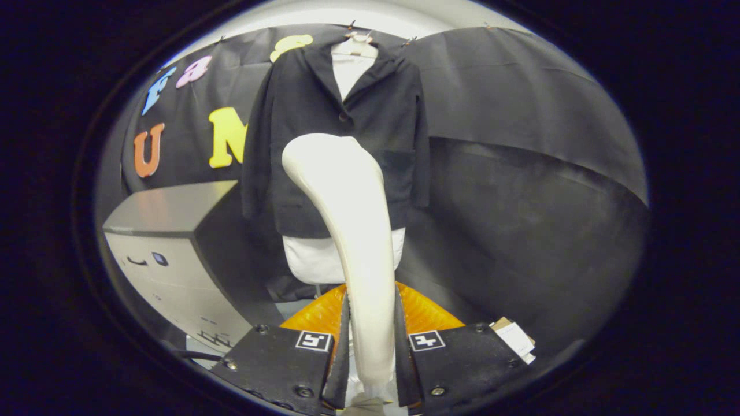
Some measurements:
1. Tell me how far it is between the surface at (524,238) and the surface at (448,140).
about 29.0 centimeters
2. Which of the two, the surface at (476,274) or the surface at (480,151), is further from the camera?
the surface at (476,274)
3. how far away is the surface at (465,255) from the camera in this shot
about 40.1 centimeters
